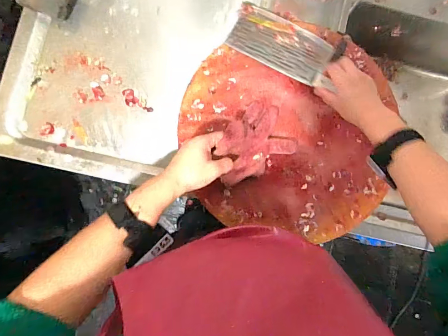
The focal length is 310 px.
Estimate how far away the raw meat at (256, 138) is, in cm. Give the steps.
Edge pixels: (222, 183), (291, 137)
Real span ≈ 14.3 cm
Span in the image = sqrt((291 - 222)^2 + (183 - 137)^2) = 83 px
Distance = focal length * real span / span in the image = 310 * 14.3 / 83 = 53.4 cm
